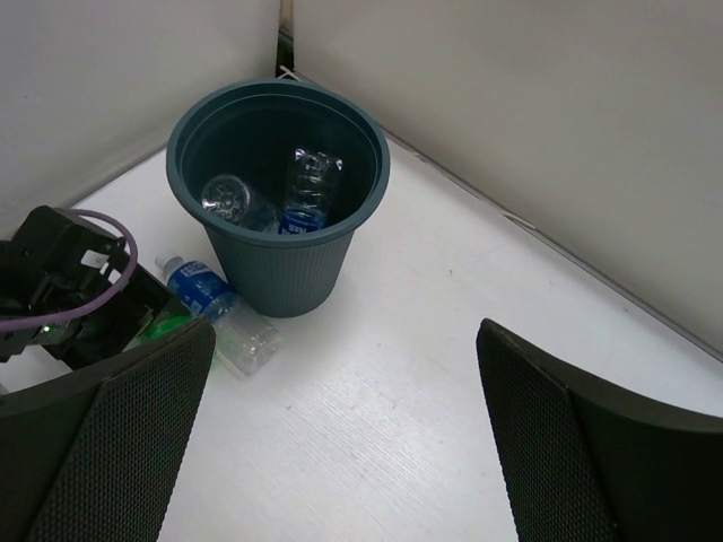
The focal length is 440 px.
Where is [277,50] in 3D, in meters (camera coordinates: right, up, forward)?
(-0.170, 0.459, 0.885)

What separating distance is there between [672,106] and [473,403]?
1.484 feet

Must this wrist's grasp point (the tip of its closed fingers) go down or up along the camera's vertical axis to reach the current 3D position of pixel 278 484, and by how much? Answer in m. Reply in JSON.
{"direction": "down", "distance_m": 0.233}

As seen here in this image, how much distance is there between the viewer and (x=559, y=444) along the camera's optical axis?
0.286 feet

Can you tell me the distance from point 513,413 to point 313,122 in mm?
496

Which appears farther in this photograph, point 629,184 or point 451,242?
point 451,242

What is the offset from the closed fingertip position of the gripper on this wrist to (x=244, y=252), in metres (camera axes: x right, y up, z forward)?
(-0.113, 0.043, 0.302)

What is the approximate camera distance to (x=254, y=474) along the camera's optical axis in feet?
1.743

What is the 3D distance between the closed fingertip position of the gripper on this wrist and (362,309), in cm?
51.3

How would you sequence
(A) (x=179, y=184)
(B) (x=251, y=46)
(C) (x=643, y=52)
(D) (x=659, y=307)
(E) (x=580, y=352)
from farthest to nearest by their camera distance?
(B) (x=251, y=46), (D) (x=659, y=307), (E) (x=580, y=352), (C) (x=643, y=52), (A) (x=179, y=184)

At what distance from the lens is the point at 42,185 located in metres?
0.657

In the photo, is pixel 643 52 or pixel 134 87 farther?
pixel 134 87

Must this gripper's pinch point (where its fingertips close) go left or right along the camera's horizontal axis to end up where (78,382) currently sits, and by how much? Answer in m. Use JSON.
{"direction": "left", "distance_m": 0.052}

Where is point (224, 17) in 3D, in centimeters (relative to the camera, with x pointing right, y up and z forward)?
(-22.9, 43.3, 72.8)

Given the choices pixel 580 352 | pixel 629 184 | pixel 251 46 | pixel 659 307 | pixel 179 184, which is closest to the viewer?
pixel 179 184

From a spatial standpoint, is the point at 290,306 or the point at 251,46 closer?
the point at 290,306

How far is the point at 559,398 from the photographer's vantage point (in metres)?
0.087

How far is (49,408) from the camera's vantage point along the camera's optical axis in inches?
2.94

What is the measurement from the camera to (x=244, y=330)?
607mm

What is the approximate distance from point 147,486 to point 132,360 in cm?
3.1

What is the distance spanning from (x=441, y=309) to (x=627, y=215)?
317 millimetres

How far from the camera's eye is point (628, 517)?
0.067 metres

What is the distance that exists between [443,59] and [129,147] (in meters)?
0.538

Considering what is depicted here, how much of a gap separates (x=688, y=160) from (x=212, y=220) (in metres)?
0.587

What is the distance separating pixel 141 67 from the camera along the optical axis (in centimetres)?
66.4

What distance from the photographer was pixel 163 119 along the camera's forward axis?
0.763m

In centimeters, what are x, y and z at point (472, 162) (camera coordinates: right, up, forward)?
(19.7, 20.6, 78.6)
